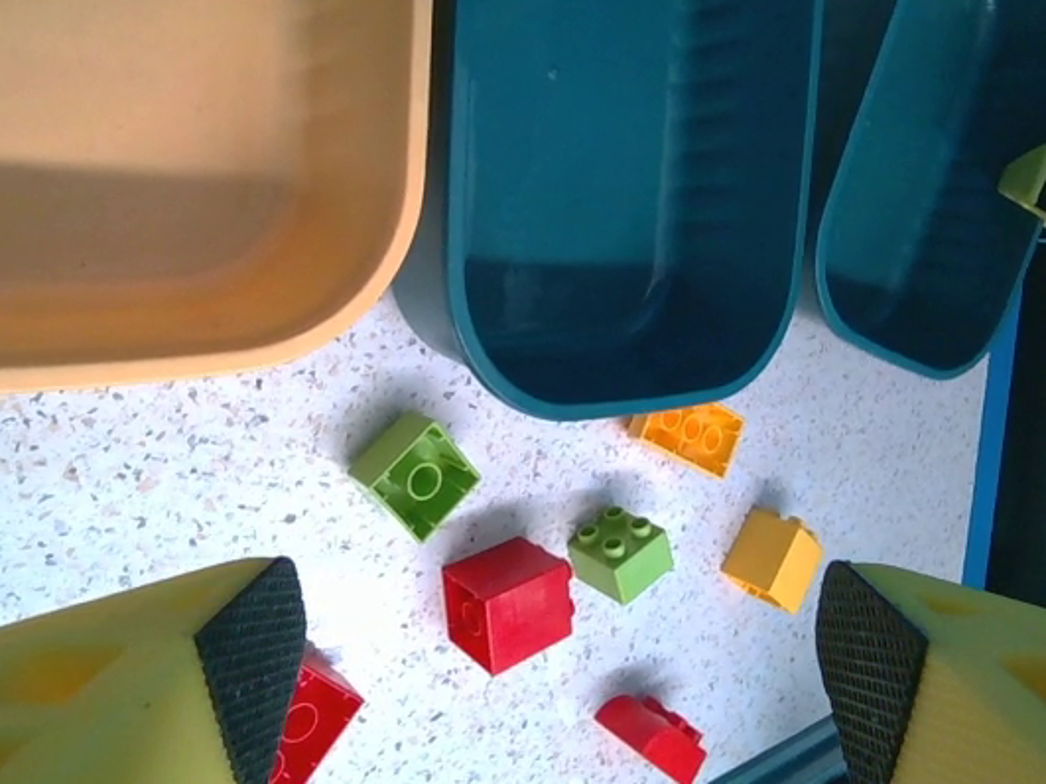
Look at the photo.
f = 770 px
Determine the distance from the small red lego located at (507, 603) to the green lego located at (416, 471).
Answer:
About 60 mm apart.
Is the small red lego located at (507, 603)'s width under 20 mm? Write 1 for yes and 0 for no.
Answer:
0
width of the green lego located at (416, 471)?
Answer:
Somewhere near 36 mm.
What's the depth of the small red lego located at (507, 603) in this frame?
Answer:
Its depth is about 280 mm.
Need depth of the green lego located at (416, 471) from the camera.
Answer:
Approximately 270 mm.
